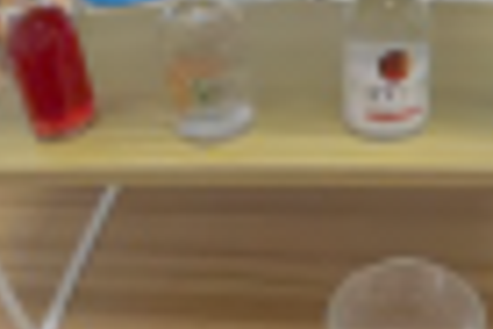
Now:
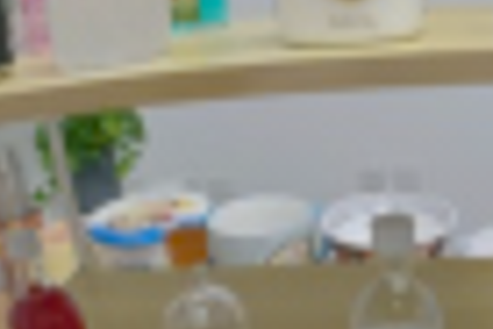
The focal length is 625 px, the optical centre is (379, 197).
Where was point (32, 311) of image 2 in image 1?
[30, 27]
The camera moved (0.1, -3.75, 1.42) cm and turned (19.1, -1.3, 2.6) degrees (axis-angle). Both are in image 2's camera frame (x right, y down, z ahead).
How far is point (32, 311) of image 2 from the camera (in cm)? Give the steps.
Match in image 1: (30, 27)
Lens distortion: too large to triangulate
Depth ≈ 25.7 cm
